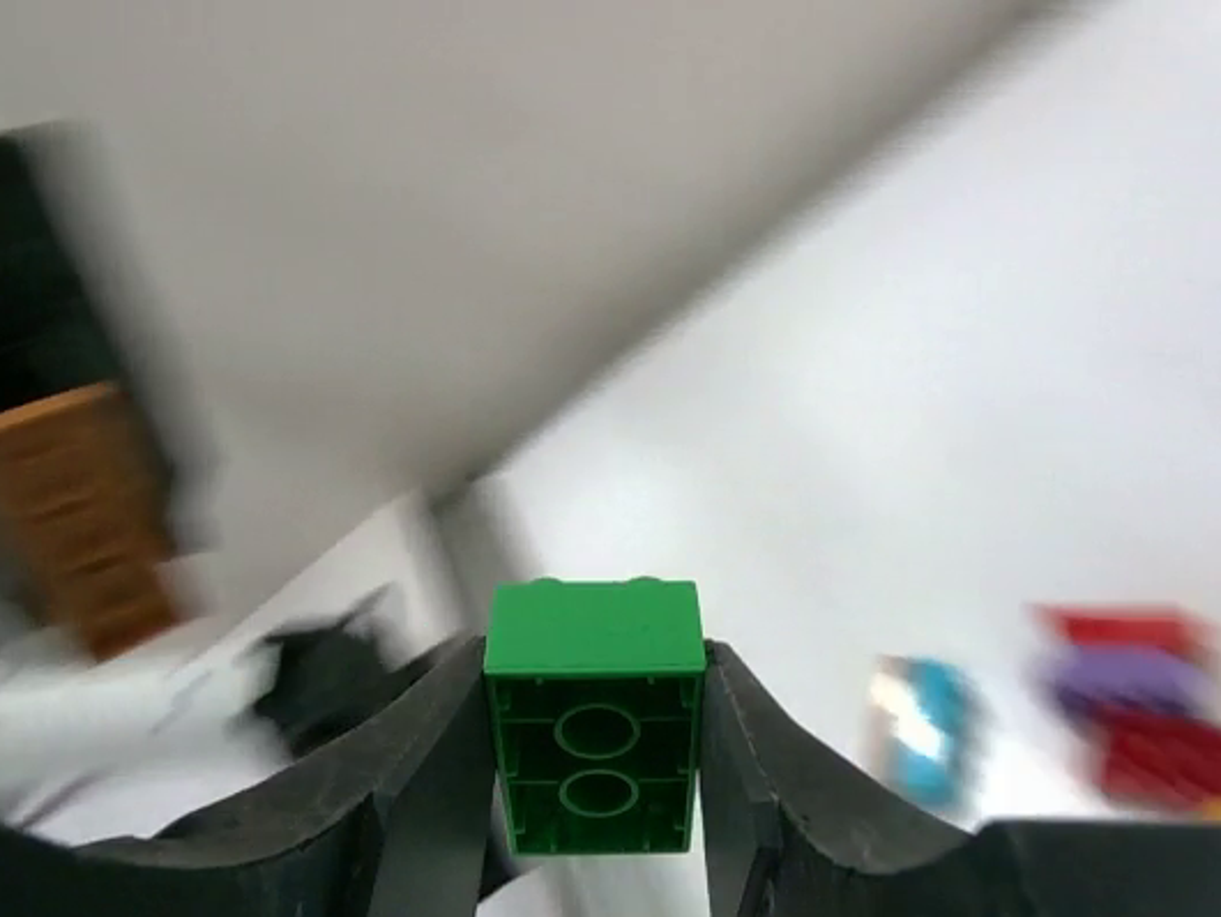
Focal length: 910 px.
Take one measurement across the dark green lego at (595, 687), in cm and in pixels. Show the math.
Actual size ≈ 4.6 cm
Endpoints: (595, 584), (595, 853)
Size in the image = 853 - 584 = 269 px
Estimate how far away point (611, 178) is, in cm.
72.0
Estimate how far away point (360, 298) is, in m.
0.700
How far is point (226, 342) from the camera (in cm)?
68.0
